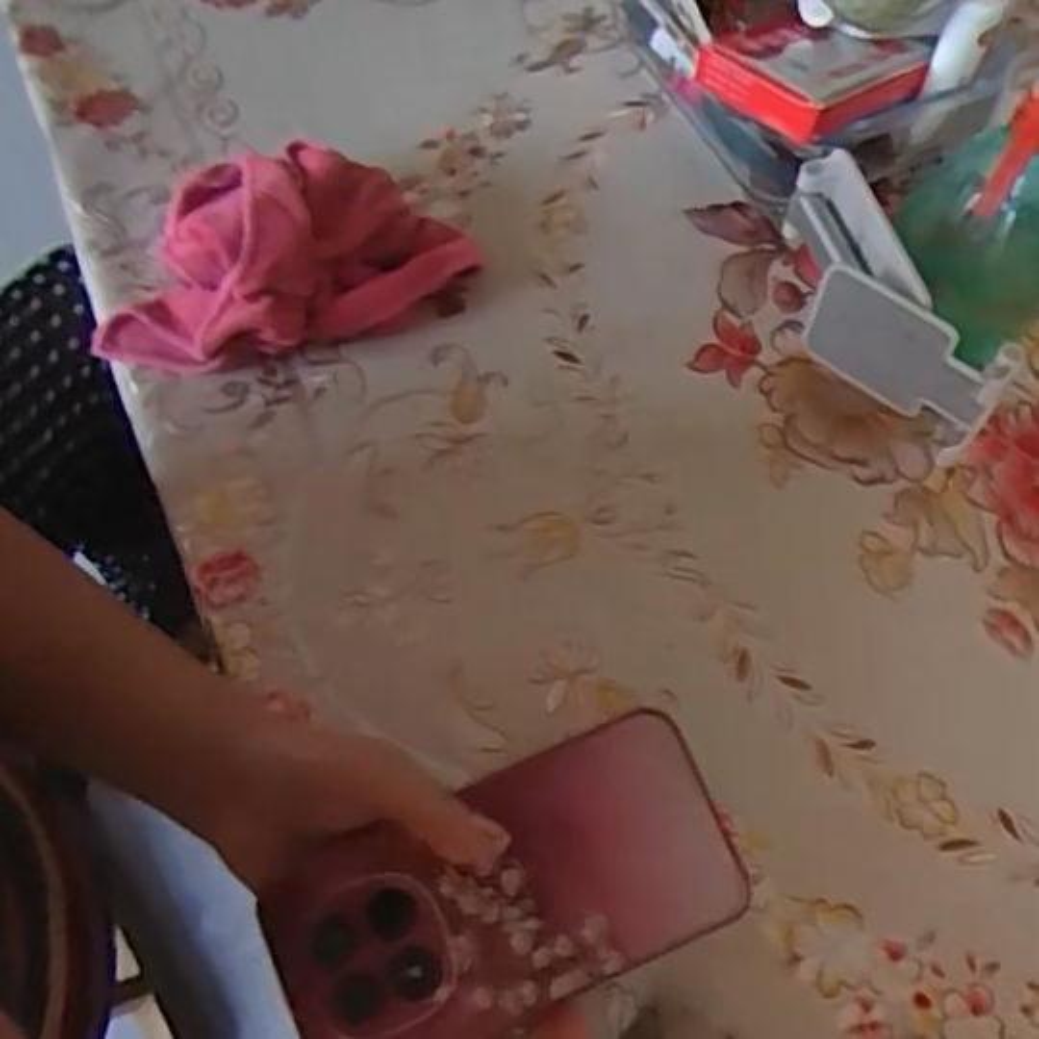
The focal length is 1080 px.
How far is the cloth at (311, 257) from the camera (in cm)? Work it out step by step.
Opposite edges: (94, 340), (481, 254)
Actual span ≈ 19.7 cm
Span in the image = √((481 - 94)² + (340 - 254)²) = 396 px
Depth = focal length · actual span / span in the image = 1080 · 19.7 / 396 = 53.7 cm
